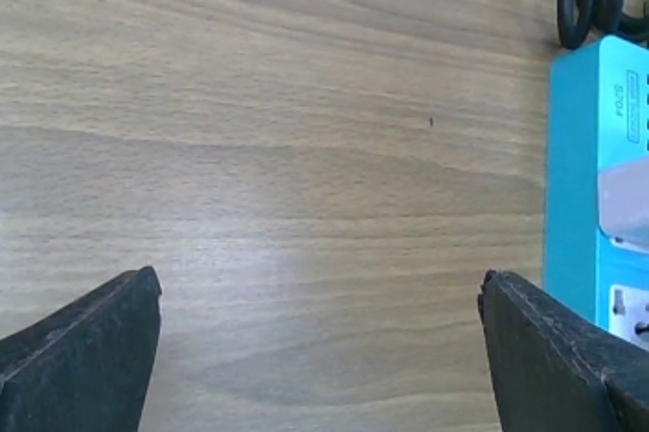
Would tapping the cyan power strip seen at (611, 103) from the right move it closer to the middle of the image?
Yes
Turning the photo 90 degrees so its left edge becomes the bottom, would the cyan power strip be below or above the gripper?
Above
